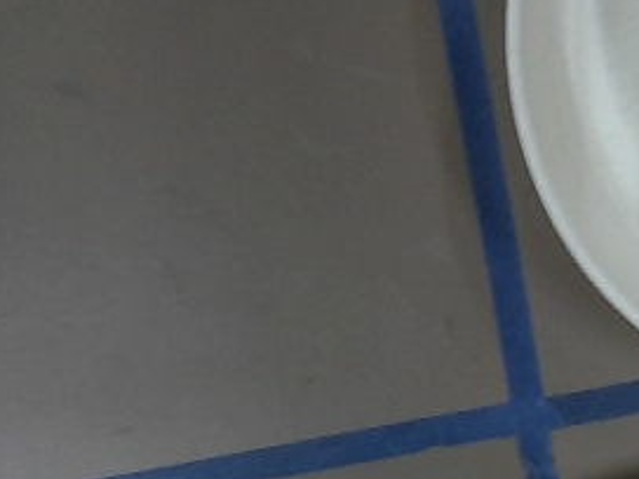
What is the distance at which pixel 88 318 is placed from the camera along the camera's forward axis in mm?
323

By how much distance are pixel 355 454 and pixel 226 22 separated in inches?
4.96

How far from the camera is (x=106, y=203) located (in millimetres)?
318

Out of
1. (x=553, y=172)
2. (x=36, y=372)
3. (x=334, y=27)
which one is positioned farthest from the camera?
(x=36, y=372)

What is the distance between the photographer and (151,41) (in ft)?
1.02

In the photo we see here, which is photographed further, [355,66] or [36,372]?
[36,372]

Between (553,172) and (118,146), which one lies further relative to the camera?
(118,146)

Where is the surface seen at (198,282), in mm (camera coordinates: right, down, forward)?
(-34, 13, 317)

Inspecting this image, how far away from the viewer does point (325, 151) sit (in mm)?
309

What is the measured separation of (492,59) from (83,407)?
15.3 centimetres

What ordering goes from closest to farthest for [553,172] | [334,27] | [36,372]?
[553,172], [334,27], [36,372]

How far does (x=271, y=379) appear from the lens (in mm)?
318

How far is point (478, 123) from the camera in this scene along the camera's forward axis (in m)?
0.30

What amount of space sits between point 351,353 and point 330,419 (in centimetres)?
2.1

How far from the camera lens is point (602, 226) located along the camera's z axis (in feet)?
0.93

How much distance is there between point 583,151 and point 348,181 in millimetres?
66

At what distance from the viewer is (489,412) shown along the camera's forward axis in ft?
1.02

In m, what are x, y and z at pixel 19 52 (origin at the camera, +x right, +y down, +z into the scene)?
(-0.080, -0.050, 0.316)

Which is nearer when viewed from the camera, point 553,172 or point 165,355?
point 553,172

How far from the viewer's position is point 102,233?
0.32 meters

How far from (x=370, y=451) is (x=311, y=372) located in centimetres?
2.9

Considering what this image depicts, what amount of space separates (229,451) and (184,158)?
0.09 metres

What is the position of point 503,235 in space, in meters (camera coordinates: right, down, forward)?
(0.052, -0.001, 0.305)
